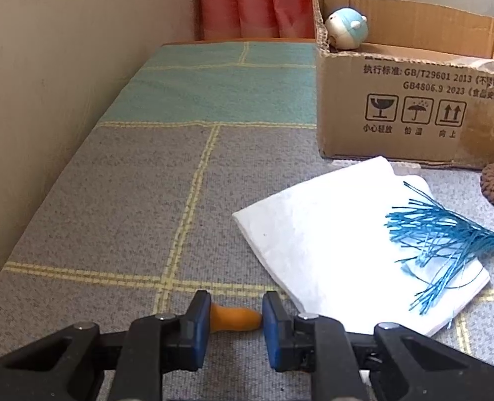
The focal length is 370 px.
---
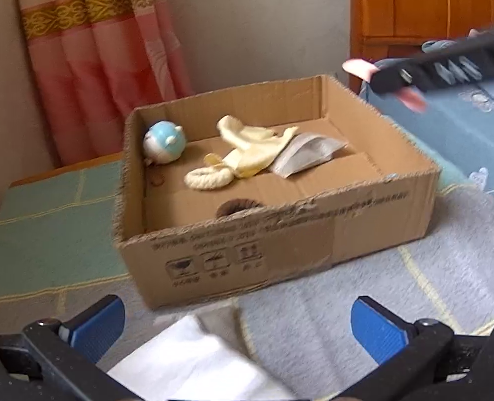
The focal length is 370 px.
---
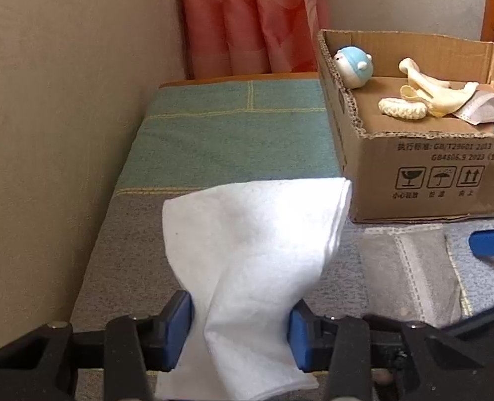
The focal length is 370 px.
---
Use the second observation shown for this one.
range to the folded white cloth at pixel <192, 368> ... 8.4 in
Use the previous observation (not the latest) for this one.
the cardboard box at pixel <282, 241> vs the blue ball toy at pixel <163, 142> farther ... The blue ball toy
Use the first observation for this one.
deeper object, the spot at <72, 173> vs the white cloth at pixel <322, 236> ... The spot at <72, 173>
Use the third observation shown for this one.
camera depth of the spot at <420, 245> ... 9.5 in
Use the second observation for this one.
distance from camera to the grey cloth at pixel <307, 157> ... 15.1 in
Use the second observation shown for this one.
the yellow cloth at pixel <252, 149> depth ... 15.4 in
